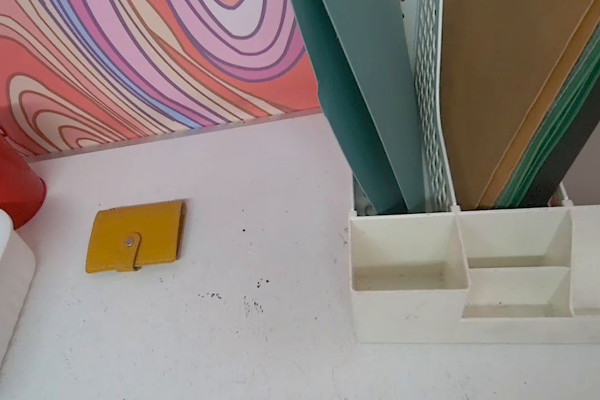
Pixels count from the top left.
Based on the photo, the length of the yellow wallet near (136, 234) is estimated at 4 inches.
